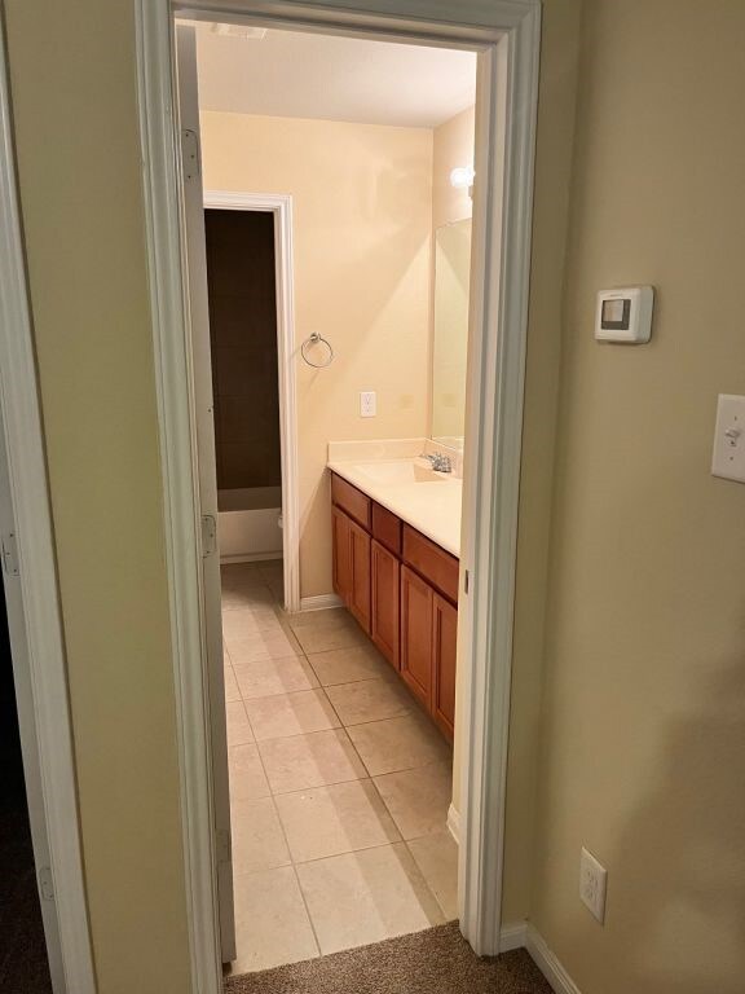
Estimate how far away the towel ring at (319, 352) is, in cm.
380.3
